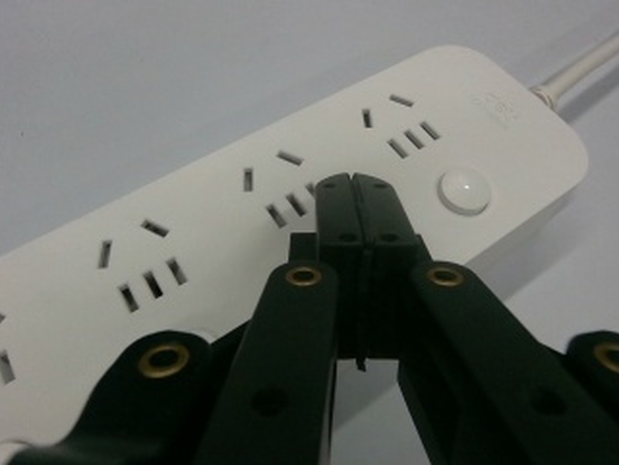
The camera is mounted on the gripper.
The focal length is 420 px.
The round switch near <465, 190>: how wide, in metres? 0.015m
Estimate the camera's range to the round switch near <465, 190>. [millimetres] 119mm
